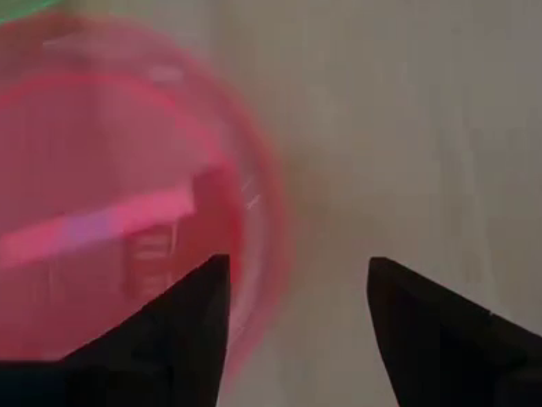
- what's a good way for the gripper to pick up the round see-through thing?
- pinch it gently by the rim
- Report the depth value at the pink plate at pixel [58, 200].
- Looking through the camera, the pink plate at pixel [58, 200] is about 169mm away.
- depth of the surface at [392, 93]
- The camera is separated from the surface at [392, 93] by 180mm.
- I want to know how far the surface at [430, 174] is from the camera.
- The range from the camera to the surface at [430, 174] is 182mm.
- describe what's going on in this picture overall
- a gripper with two dark fingers is open above a pale, plain surface. on the left there's a see-through pinkish-red round dish, cut off by the edge of the photo, with a bright pink strip showing in it. a bit of something green peeks in at the top left, and the whole shot is pretty blurry.
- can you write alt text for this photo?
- a blurry close-up of a translucent pink round dish on a pale surface, with dark gripper fingers at the bottom.
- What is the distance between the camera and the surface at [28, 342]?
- Looking through the camera, the surface at [28, 342] is about 167mm away.
